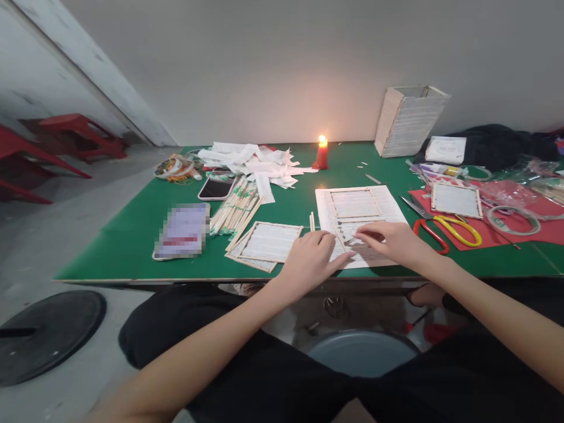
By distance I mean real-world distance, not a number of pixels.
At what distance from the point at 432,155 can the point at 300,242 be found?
1.715 ft

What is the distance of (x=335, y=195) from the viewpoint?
442 millimetres

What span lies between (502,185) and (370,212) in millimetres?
313

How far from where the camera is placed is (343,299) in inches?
34.88

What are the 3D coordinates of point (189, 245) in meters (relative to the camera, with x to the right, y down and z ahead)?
(-0.167, 0.085, 0.391)

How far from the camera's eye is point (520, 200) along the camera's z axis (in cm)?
31.3

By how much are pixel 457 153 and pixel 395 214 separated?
0.333 meters

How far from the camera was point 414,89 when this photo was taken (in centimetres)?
44.4

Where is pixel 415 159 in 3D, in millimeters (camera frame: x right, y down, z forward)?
(410, -213, 500)

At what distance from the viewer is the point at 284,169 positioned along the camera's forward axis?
549mm

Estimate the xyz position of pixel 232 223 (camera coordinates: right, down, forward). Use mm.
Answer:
(-101, 34, 427)

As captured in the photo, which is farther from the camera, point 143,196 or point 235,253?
point 143,196

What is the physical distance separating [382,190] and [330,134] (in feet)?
1.024

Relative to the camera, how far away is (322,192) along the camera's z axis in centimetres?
45.8

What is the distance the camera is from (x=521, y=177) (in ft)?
1.271

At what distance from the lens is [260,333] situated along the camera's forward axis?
1.422 ft

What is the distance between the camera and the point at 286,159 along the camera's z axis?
57.8 cm

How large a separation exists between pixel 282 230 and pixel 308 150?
1.329 feet

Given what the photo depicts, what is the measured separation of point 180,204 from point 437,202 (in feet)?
1.977
